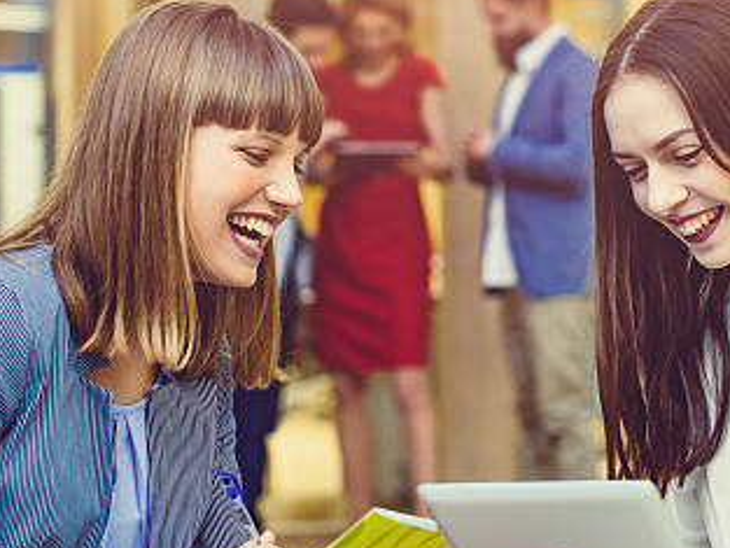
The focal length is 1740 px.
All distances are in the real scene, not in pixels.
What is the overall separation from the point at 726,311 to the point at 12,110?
16.0 ft

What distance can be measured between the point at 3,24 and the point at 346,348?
2220 millimetres

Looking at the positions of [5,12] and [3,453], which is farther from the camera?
[5,12]

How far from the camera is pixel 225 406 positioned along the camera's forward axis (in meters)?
2.26

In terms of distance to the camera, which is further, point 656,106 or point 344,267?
point 344,267

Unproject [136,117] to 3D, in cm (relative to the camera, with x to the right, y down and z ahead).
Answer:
(-25, -17, 192)

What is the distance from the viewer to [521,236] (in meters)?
5.27

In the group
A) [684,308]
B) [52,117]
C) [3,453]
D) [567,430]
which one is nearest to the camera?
[3,453]

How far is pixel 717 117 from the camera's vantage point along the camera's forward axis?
78.6 inches

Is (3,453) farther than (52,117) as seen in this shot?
No

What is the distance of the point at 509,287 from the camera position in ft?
17.7

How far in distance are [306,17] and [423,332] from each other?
104 centimetres

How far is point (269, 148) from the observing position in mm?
2004

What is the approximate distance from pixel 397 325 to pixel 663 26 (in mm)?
3368

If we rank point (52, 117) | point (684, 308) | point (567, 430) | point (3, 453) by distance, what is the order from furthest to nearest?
point (52, 117), point (567, 430), point (684, 308), point (3, 453)

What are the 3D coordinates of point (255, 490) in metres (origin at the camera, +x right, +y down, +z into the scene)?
(-0.29, 0.58, 4.72)

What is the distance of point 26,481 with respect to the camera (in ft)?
6.07

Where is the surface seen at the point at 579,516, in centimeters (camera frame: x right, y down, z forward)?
(21, 24, 170)

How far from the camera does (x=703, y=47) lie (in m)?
2.00

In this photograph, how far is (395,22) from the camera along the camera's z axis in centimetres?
551

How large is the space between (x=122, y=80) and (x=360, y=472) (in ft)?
11.9

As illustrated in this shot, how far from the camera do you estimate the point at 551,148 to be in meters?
5.16

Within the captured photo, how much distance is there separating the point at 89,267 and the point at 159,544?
0.33 metres
